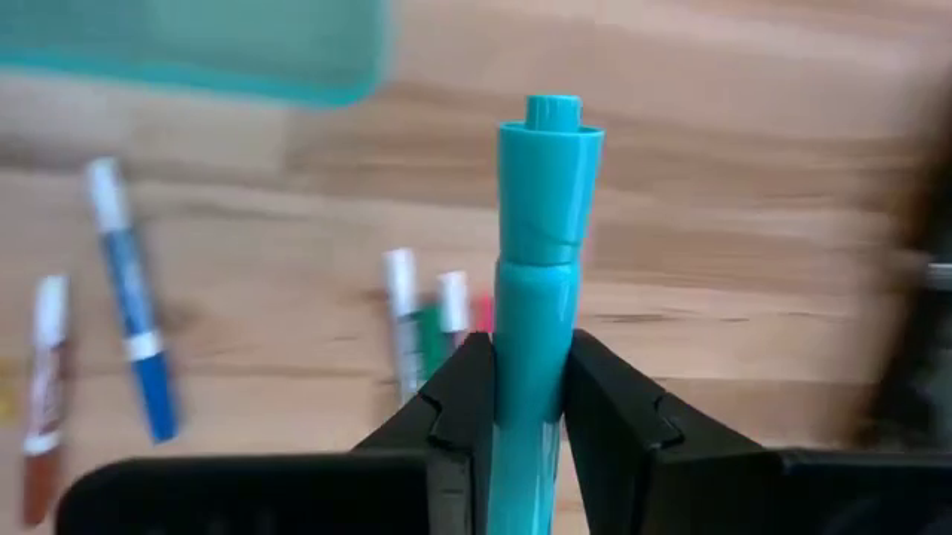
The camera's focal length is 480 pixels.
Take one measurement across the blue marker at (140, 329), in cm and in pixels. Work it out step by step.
True size ≈ 13.6 cm
Endpoints: (98, 159), (167, 439)
Size in the image = sqrt((167 - 98)^2 + (439 - 159)^2) = 288 px
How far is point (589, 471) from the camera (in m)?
0.082
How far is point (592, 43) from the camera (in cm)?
21.7
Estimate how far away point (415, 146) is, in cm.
22.0
